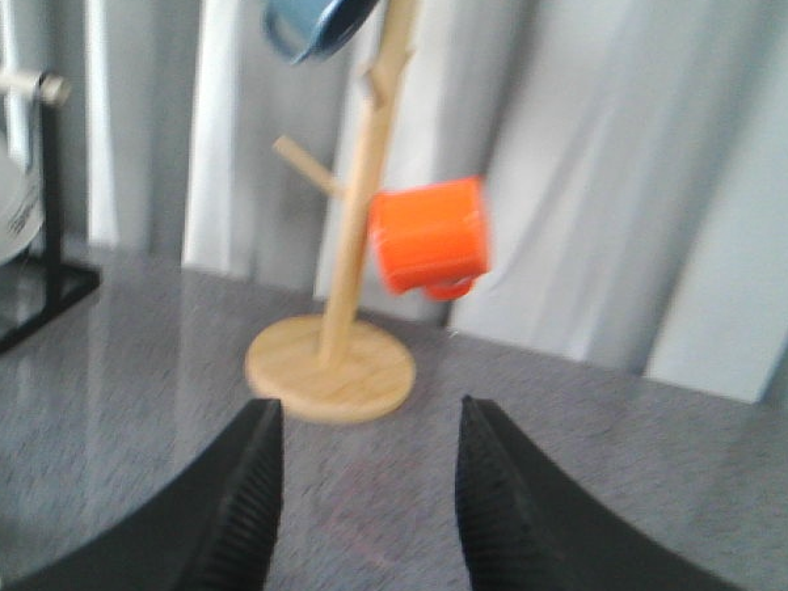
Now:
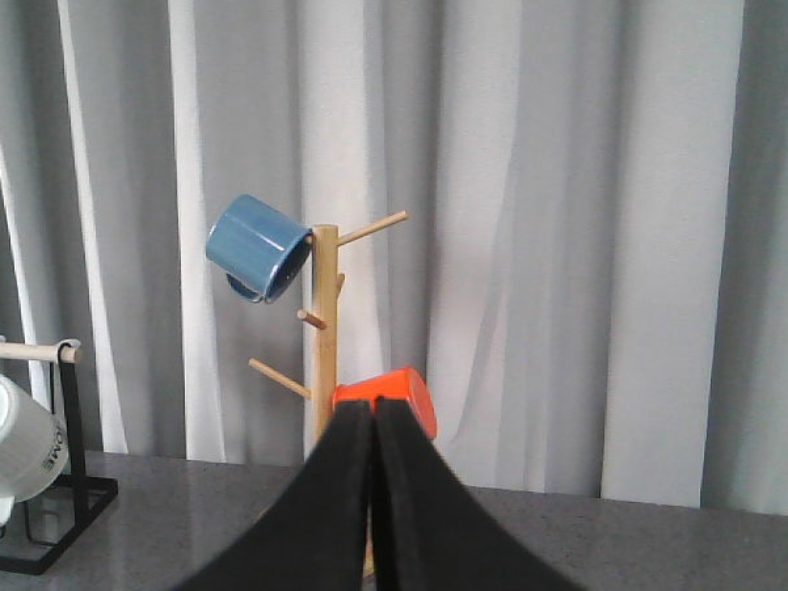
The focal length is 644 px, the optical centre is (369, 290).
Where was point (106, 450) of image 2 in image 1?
[91, 237]
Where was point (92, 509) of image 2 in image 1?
[66, 295]
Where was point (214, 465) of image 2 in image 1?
[214, 274]
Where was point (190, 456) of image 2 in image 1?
[188, 260]
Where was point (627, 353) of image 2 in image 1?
[730, 215]
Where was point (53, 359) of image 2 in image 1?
[33, 95]
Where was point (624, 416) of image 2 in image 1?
[702, 290]
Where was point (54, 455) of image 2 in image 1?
[22, 219]
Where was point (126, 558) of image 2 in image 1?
[103, 353]
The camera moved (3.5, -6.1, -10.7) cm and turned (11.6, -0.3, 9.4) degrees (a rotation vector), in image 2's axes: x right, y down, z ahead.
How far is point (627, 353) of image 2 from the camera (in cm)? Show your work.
Same point in image 1: (730, 215)
Lens distortion: small
With the camera's turn undone = (730, 215) rotated by (-11.6, 0.3, -9.4) degrees = (724, 287)
Shift in x = 724 - 627 = 97 px
Pixels from centre = 724 - 369 = 355 px
Depth = (focal length × move right - pixels from centre × move ahead) / shift = (644 × 3.5 - 355 × (-10.7)) / 97 = (2254 - (-3798.5)) / 97 = 6052.5 / 97 = 62.4 cm
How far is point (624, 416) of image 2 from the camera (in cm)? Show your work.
Same point in image 1: (702, 290)
Lens distortion: small
With the camera's turn undone = (702, 290) rotated by (-11.6, 0.3, -9.4) degrees = (717, 366)
Shift in x = 717 - 624 = 93 px
Pixels from centre = 717 - 369 = 348 px
Depth = (focal length × move right - pixels from centre × move ahead) / shift = (644 × 3.5 - 348 × (-10.7)) / 93 = (2254 - (-3723.6)) / 93 = 5977.6 / 93 = 64.3 cm
